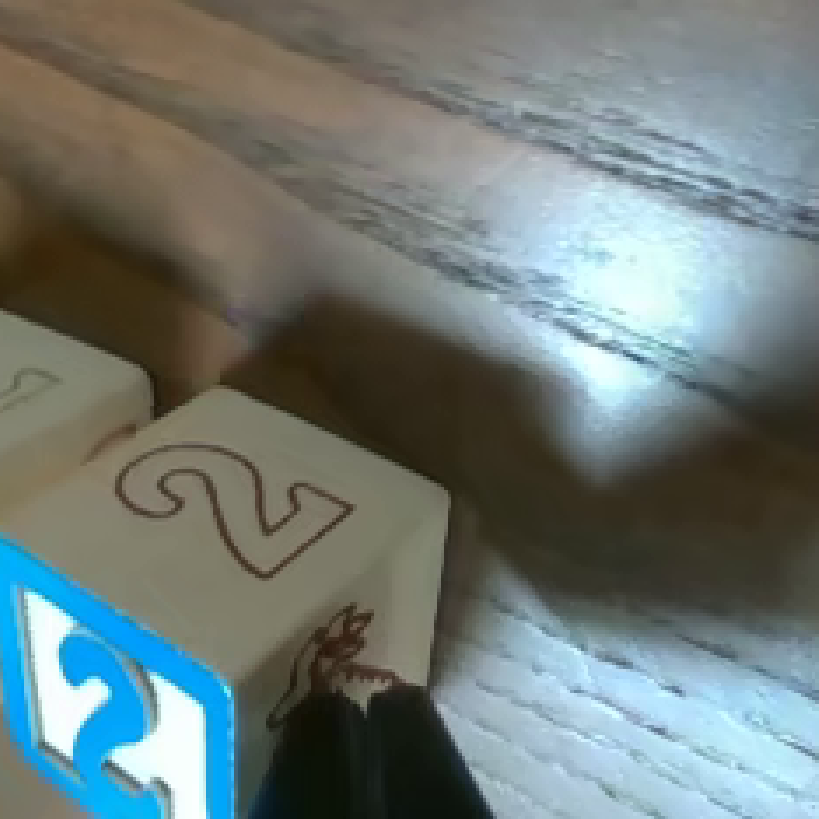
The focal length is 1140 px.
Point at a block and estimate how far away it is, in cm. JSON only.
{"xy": [215, 572], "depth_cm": 8.9}
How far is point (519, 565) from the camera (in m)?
0.101
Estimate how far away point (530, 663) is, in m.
0.105
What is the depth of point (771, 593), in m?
0.086
